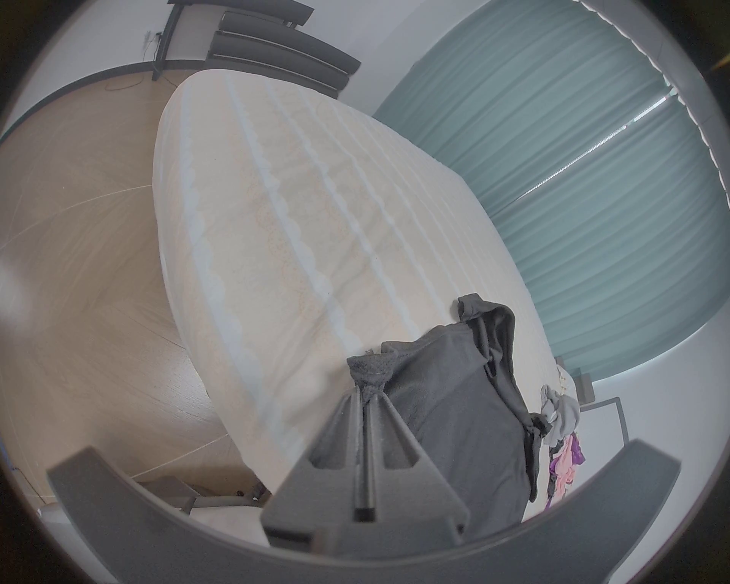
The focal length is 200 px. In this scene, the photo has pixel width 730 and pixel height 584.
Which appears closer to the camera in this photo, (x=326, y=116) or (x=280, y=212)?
(x=280, y=212)

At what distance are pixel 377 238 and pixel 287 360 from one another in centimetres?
16.6

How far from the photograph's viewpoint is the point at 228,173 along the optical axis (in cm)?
14.2

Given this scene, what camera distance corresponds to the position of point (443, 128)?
4.382 feet

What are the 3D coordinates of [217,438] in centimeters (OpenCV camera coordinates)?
(-33.7, 33.6, 31.8)

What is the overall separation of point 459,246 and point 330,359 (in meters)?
0.383

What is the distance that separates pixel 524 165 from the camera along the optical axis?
104.4cm

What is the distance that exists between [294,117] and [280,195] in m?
0.197

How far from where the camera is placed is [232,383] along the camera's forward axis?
0.341 feet

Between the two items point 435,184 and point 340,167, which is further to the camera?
point 435,184

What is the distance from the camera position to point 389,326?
18.4cm

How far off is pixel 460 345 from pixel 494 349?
0.119 metres

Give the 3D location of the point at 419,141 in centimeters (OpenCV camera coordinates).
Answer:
(51.2, -139.7, 151.9)

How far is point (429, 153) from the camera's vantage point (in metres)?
1.508

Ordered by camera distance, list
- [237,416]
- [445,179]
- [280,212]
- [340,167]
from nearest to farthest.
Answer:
[237,416]
[280,212]
[340,167]
[445,179]

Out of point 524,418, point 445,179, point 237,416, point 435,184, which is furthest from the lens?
point 445,179

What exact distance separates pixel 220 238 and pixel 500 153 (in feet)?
6.047

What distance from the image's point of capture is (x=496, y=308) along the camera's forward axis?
23.9cm

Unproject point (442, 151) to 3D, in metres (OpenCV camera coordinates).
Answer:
(0.681, -1.230, 1.425)

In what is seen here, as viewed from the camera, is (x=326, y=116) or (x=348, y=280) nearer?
(x=348, y=280)

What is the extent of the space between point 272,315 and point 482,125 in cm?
194.9

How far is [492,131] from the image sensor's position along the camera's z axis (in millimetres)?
1093

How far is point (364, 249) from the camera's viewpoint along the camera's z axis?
0.206 meters
